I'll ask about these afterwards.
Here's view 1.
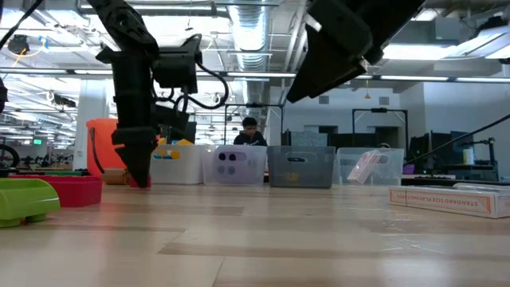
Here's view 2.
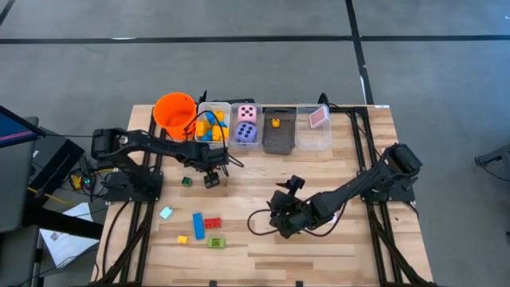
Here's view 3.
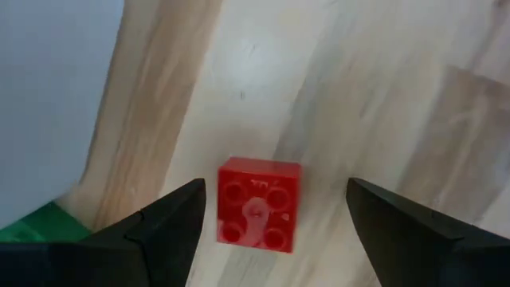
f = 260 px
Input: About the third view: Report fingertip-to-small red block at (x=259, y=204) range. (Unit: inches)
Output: 0.6 in
